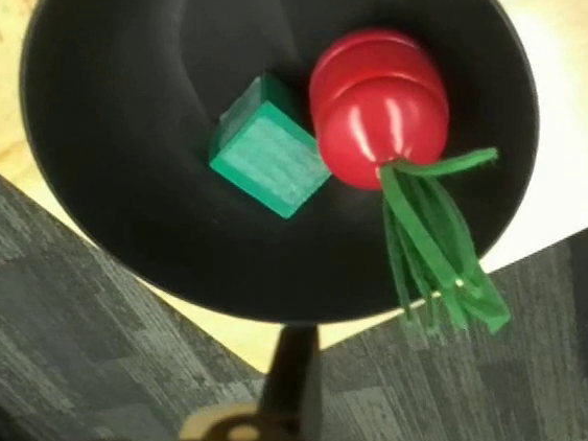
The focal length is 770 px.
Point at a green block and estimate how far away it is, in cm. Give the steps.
Position in the image: (264, 148)
Edge pixels: (229, 109), (317, 188)
Size in pixels = √((317 − 229)² + (188 − 109)²) = 118 px
Physical size ≈ 4.7 cm
Depth = focal length × physical size ÷ size in pixels = 770 × 4.7 ÷ 118 = 30.7 cm
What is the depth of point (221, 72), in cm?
30.7
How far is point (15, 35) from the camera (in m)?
0.301
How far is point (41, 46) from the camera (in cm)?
25.1
